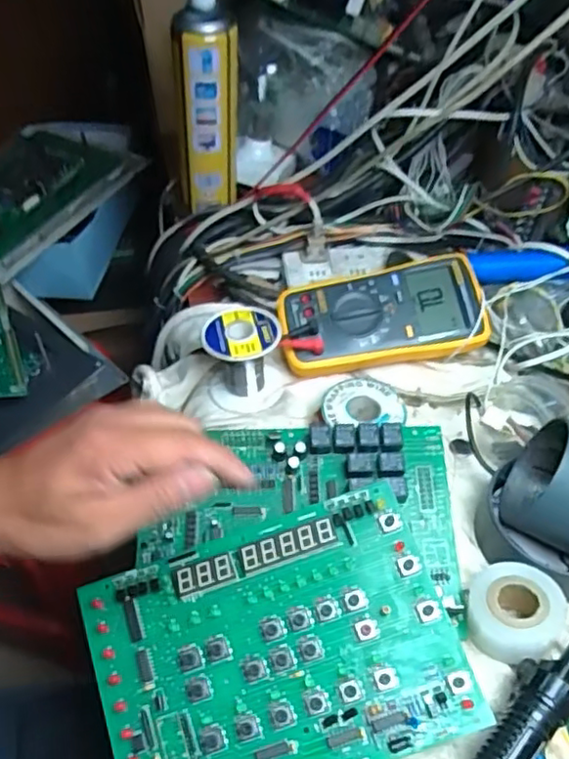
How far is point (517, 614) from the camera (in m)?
0.405
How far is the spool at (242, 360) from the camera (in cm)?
53.1
